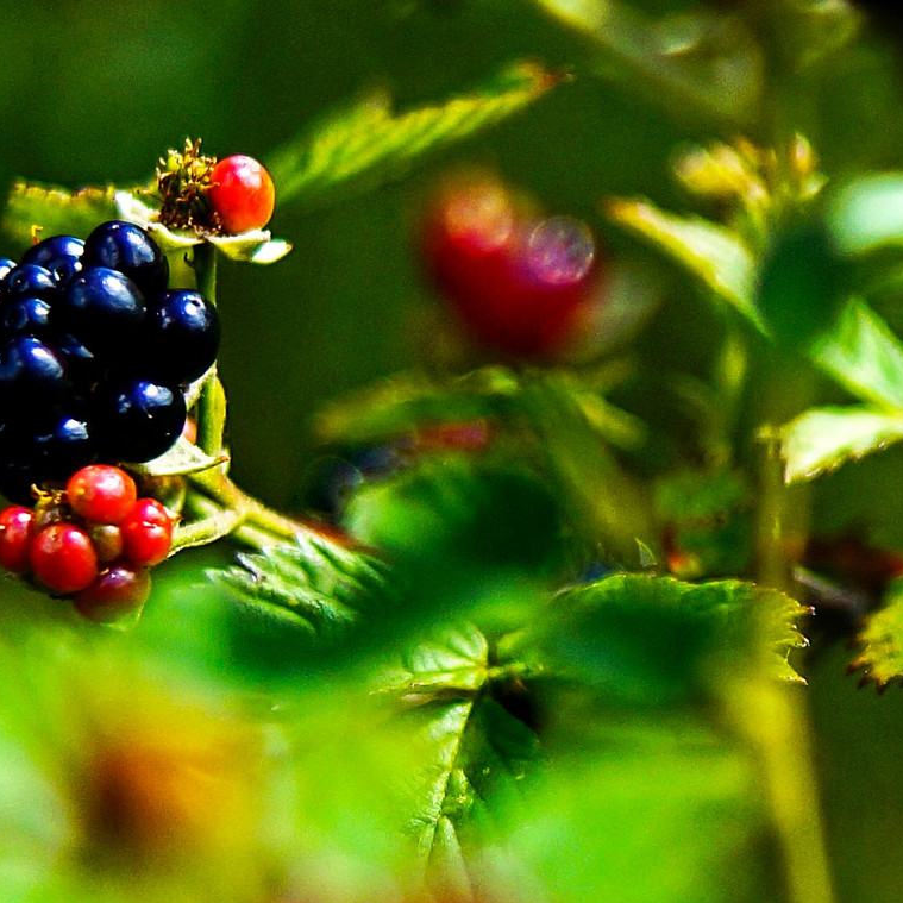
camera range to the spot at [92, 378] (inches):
5.0
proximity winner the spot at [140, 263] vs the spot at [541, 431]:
spot at [140, 263]
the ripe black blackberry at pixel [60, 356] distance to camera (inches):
5.0
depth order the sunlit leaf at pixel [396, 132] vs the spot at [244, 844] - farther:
sunlit leaf at pixel [396, 132]
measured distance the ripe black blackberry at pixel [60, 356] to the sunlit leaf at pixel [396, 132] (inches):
1.2
